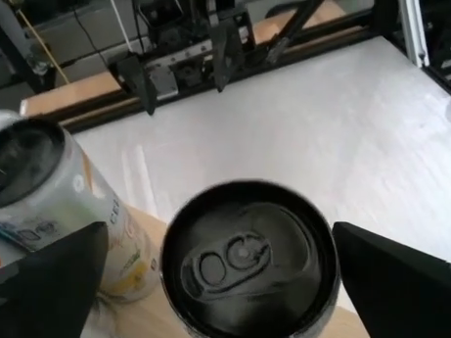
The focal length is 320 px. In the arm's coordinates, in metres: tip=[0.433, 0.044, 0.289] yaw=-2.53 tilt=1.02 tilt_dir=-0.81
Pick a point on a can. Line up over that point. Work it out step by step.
Can: pixel (248, 264)
Where the gripper would land: (217, 234)
Offset right in the picture ≈ 0.010 m
Offset up in the picture ≈ -0.010 m
Picture right, in the arm's axes = (cos(yaw), sin(yaw)) = (cos(-2.53), sin(-2.53)) = (-0.819, -0.574)
Picture up, in the arm's axes = (-sin(yaw), cos(yaw)) = (0.574, -0.819)
Move = offset right × picture right + offset up × picture up = 0.010 × (-0.819, -0.574) + (-0.010) × (0.574, -0.819) = (-0.014, 0.002) m
Goal = tip + move = (0.433, 0.044) + (-0.014, 0.002) = (0.419, 0.046) m
Distance to move = √((-0.014)² + 0.002²) = 0.014 m
Lined up before the move (within 0.02 m)? 0.014 < 0.02, so yes
